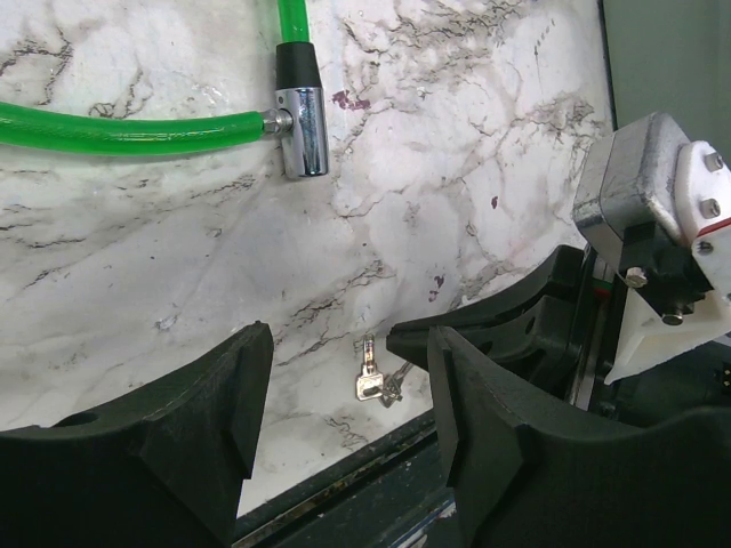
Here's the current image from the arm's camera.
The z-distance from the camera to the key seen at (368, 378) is 280 mm.
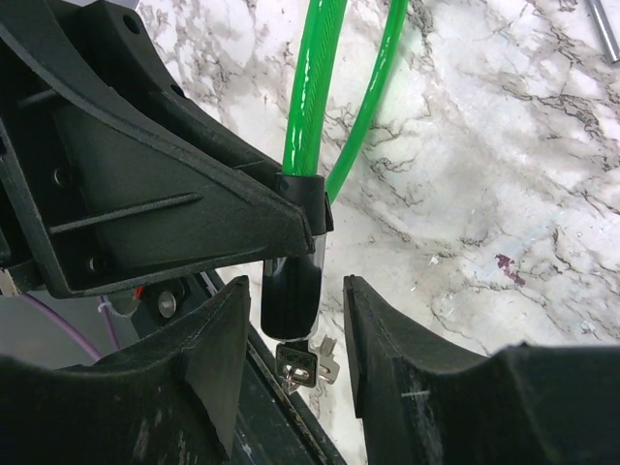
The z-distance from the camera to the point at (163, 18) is 452 mm.
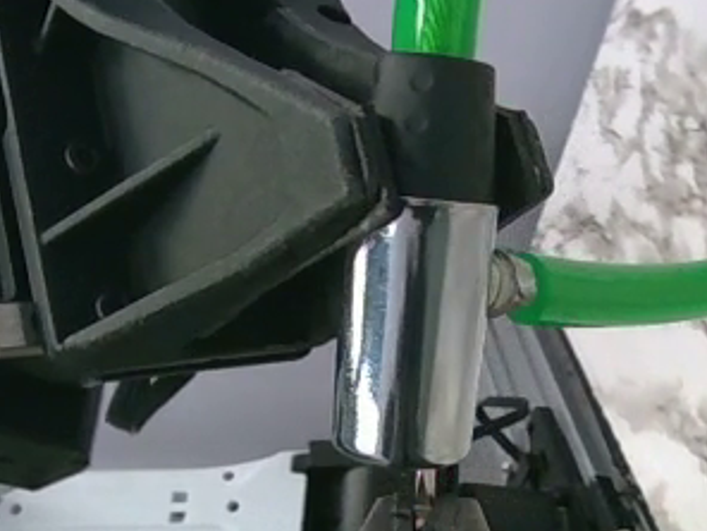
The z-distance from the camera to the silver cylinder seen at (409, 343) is 131 mm.
